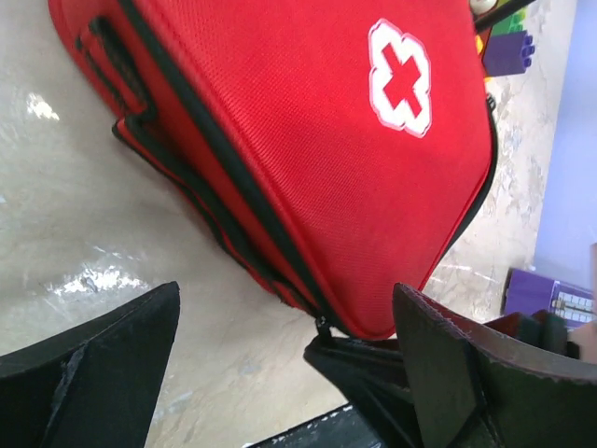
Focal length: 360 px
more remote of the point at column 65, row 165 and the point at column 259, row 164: the point at column 65, row 165
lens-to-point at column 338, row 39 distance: 6.4 inches
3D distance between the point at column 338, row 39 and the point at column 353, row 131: 1.6 inches
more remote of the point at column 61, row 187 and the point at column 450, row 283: the point at column 450, row 283
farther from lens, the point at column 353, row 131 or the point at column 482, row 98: the point at column 482, row 98
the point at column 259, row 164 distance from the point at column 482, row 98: 7.9 inches
